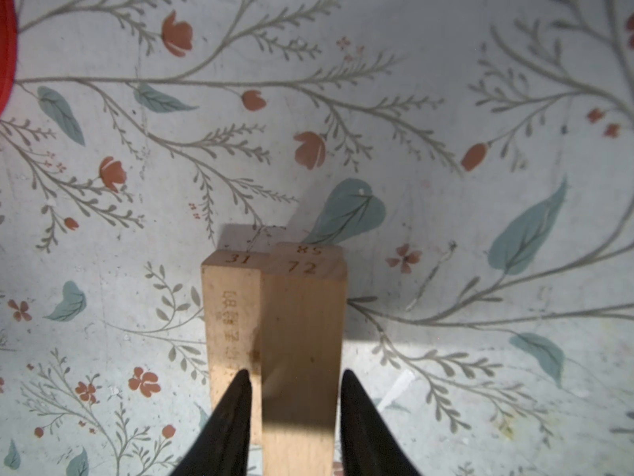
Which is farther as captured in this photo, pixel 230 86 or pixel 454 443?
pixel 454 443

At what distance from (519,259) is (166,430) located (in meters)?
0.17

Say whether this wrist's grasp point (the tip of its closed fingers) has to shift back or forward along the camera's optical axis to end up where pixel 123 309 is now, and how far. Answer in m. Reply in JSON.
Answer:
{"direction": "forward", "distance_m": 0.020}

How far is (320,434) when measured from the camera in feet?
0.29

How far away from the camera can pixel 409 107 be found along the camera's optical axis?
0.09 m

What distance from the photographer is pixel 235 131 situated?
91 mm

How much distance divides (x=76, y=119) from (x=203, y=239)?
63 mm

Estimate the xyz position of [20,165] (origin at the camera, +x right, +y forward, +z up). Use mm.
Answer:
(-121, 99, 28)

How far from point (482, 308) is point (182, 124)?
4.93 inches

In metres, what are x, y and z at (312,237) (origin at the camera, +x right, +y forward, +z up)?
(-0.002, 0.100, 0.000)

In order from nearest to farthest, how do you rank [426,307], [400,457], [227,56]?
[400,457] → [227,56] → [426,307]

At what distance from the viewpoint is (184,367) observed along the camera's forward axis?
0.12m

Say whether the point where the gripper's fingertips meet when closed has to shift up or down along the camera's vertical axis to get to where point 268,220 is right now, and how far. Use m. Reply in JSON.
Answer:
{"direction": "up", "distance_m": 0.055}

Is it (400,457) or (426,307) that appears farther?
(426,307)

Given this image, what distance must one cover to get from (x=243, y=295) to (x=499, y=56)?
10.5 centimetres

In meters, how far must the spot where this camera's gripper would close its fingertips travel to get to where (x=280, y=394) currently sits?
0.01

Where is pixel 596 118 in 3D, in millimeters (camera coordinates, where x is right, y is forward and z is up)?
(81, 85, 33)

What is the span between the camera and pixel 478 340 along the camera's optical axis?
10.7 cm

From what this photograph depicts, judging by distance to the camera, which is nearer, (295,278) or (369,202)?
(295,278)

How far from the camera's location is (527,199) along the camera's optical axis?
9.2 centimetres

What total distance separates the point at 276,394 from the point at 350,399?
0.91 inches

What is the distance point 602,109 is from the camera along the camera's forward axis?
0.275ft

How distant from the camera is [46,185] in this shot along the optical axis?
10.1cm

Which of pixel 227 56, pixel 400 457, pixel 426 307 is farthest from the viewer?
pixel 426 307

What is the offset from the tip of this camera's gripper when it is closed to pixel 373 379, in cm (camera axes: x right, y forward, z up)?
(3.2, 2.1, -0.7)

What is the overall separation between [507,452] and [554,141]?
0.12 m

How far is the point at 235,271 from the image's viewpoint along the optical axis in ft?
0.29
